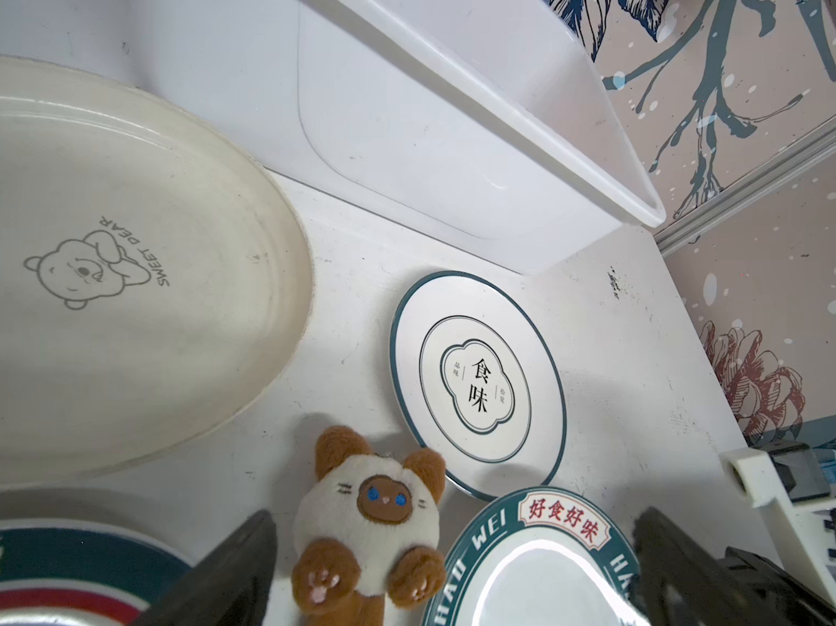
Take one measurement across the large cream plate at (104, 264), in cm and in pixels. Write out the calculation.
Real span: about 19.0 cm
Edge pixels: (123, 85), (123, 464)
Apparent span = 464 - 85 = 379 px
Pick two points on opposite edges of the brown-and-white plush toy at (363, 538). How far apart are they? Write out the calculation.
Real span: about 7.2 cm
Edge pixels: (293, 538), (439, 538)
Apparent span = 439 - 293 = 146 px
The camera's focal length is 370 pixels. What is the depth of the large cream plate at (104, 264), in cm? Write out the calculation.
Depth = focal length * real span / apparent span = 370 * 19.0 / 379 = 18.5 cm
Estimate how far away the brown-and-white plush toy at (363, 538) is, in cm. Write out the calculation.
Depth = focal length * real span / apparent span = 370 * 7.2 / 146 = 18.2 cm
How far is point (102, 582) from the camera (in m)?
0.14
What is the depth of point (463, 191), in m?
0.29
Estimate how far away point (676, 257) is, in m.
0.86
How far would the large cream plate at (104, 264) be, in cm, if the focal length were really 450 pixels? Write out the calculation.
Depth = focal length * real span / apparent span = 450 * 19.0 / 379 = 22.6 cm
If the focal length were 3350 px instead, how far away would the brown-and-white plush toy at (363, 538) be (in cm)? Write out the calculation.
Depth = focal length * real span / apparent span = 3350 * 7.2 / 146 = 165.2 cm
